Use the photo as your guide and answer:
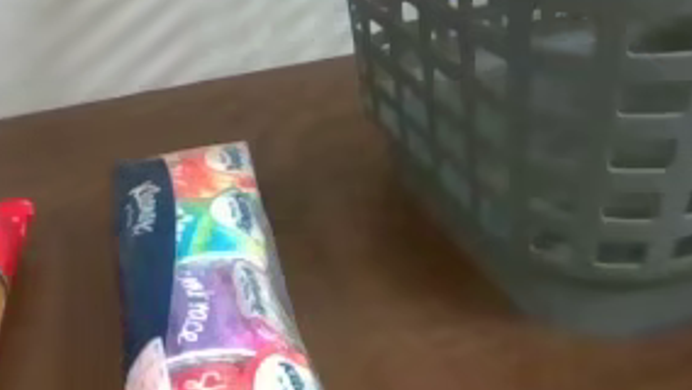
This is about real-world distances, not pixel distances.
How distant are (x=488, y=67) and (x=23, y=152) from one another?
35.2 cm

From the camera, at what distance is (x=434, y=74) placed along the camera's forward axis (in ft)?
1.184

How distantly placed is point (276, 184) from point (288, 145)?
46 mm

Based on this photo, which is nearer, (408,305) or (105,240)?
(408,305)

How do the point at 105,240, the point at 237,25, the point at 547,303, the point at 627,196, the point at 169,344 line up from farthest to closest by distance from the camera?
the point at 237,25 > the point at 105,240 > the point at 547,303 > the point at 627,196 > the point at 169,344

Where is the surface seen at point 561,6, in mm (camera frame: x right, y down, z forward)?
(66, -59, 266)

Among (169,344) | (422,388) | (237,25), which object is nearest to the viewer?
(169,344)

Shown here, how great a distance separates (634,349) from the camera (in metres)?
0.357

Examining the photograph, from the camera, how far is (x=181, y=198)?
0.352m

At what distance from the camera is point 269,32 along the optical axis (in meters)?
0.614

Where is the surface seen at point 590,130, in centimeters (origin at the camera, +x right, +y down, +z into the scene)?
(8.1, -2.2, 29.0)

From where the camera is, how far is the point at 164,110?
57.1cm

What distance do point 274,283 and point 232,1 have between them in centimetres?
33.8

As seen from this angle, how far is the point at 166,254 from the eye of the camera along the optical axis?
31.8 centimetres

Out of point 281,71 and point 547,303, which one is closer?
point 547,303

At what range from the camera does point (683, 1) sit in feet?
0.834

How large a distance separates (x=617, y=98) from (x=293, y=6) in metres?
0.373

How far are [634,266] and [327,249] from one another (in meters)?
0.151

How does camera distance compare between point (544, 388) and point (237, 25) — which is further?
point (237, 25)

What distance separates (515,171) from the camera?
324 mm

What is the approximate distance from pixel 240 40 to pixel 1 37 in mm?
180

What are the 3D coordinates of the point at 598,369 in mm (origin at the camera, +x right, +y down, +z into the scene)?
(101, 72, 347)

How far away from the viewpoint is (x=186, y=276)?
12.07 inches
